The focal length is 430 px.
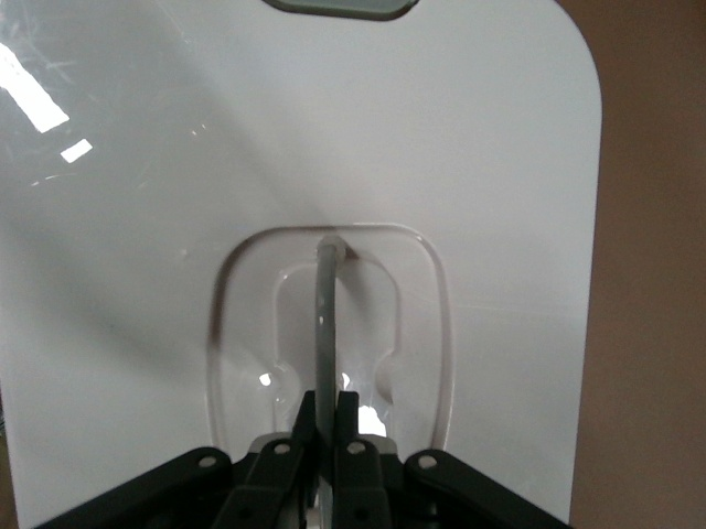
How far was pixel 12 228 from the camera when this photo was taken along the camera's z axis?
0.143 metres

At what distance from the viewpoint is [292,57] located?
0.153 meters

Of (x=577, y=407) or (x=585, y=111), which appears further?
(x=577, y=407)

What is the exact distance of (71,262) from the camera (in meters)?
0.148

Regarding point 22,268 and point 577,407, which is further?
point 577,407

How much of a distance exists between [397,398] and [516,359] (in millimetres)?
54

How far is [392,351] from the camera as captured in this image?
173 millimetres

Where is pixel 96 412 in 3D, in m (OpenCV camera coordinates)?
(-0.096, 0.053, 0.156)

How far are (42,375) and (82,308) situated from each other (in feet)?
0.091

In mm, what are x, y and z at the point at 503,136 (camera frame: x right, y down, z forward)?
(58, -53, 169)

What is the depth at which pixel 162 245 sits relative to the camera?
0.155 metres

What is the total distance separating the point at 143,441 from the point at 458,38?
0.634ft

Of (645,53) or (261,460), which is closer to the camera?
(261,460)

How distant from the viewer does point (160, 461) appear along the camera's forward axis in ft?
0.531

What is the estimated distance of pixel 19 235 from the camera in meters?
0.144

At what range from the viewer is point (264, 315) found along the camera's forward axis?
0.538ft

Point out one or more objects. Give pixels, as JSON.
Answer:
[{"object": "thin clear handle", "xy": [327, 320]}]

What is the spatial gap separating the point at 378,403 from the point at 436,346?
1.30 inches
